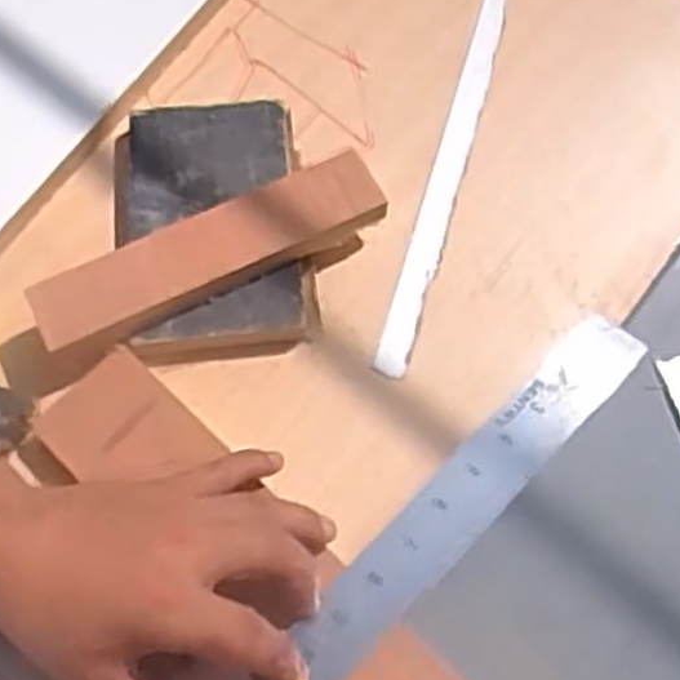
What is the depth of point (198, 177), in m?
0.590
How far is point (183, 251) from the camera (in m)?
0.558
